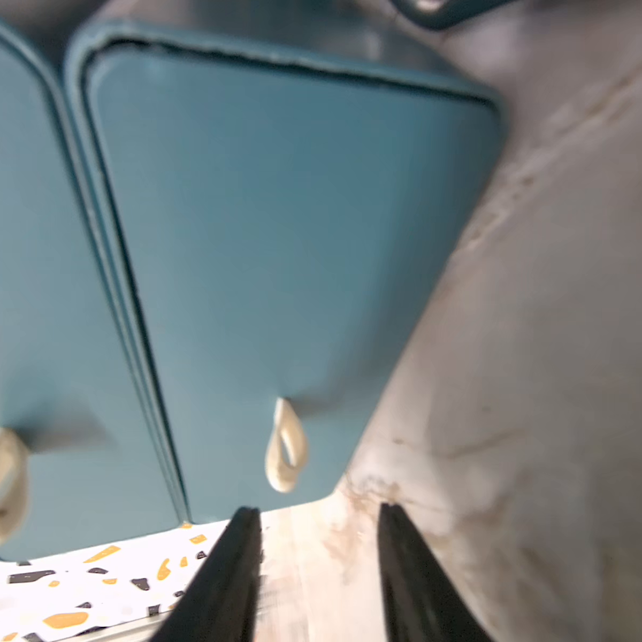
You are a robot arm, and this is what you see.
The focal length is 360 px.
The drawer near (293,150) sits 8 centimetres from the gripper's fingertips.
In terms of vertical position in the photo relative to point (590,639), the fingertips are further up.
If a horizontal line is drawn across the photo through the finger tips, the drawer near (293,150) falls above it.
